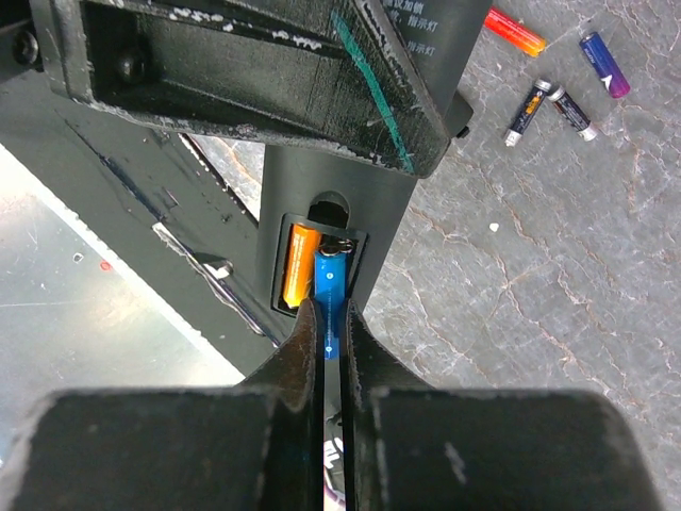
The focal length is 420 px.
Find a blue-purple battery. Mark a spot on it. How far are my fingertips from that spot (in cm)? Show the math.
Where the fingertips would meet: at (332, 307), depth ≈ 14.9 cm
Blue-purple battery: at (597, 52), depth ≈ 24.2 cm
Ahead = object depth − fingertip depth = 24.2 − 14.9 = 9.3 cm
Right of the fingertips ≈ 15.5 cm
Down from the fingertips ≈ -13.8 cm
Total distance = √(ahead² + right² + down²) = √(9.3² + 15.5² + (-13.8)²) = 22.7 cm
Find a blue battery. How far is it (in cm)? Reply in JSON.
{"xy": [330, 265], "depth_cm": 13.2}
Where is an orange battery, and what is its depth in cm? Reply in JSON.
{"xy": [303, 242], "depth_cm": 13.2}
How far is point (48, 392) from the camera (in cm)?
43.0
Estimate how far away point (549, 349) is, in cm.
37.1
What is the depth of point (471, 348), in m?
0.38
